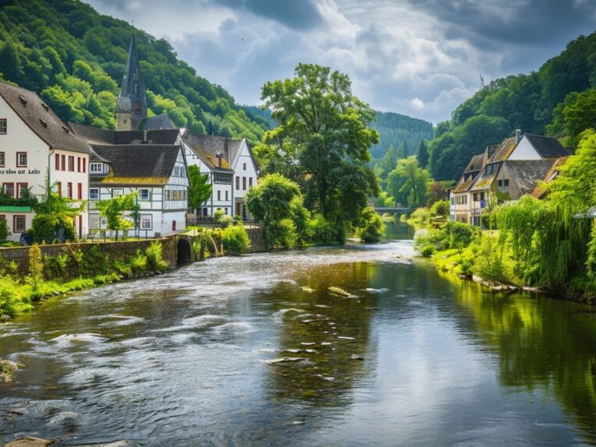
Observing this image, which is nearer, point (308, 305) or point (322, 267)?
point (308, 305)

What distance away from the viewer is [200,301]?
31235mm

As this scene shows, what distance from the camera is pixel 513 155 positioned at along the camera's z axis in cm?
7938

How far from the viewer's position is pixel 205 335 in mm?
24048

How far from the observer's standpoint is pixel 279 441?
14.1 m

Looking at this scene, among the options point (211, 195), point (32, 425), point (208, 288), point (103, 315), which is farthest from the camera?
point (211, 195)

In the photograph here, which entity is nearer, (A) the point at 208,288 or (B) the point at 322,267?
(A) the point at 208,288

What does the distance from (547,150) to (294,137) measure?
27.7 metres

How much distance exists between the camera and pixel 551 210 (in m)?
32.8

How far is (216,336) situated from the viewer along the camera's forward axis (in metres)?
23.8

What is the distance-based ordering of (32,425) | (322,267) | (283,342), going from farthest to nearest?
(322,267) > (283,342) > (32,425)

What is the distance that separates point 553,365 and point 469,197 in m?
57.9

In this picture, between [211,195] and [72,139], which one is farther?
[211,195]

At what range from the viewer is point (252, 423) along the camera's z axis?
15174 millimetres

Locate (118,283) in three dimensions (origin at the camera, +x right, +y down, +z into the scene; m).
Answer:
(-9.79, 3.25, 38.11)

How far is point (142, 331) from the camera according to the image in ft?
80.1

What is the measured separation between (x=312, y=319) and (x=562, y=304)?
37.6ft

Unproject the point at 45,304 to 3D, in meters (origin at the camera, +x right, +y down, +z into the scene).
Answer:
(-10.94, 3.49, 30.20)

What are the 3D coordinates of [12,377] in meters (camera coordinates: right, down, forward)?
(-7.41, 4.00, 18.09)

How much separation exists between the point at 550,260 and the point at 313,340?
1502 centimetres

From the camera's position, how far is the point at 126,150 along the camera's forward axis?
6106 cm

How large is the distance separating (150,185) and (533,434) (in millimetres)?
46770

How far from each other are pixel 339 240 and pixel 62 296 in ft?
148
